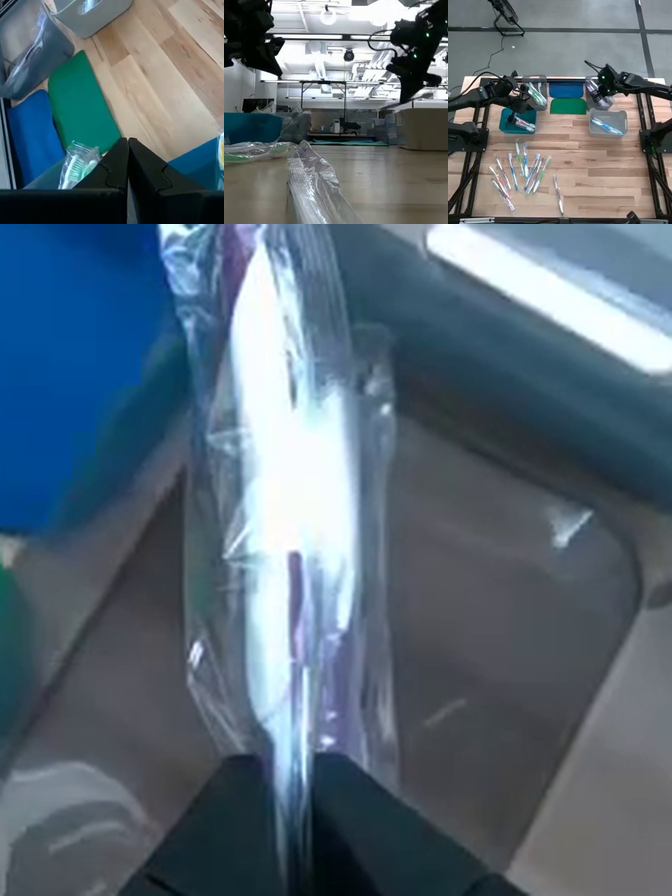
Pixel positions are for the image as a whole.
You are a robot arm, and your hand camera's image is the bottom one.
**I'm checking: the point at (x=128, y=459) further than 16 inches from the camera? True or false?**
false

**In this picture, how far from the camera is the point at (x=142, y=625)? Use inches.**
roughly 8.9 inches

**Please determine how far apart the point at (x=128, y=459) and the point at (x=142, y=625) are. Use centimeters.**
roughly 4.3 centimeters

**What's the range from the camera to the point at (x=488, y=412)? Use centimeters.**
roughly 24.3 centimeters

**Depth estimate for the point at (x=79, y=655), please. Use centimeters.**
roughly 22.3 centimeters

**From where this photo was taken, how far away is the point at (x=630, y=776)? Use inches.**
roughly 9.2 inches

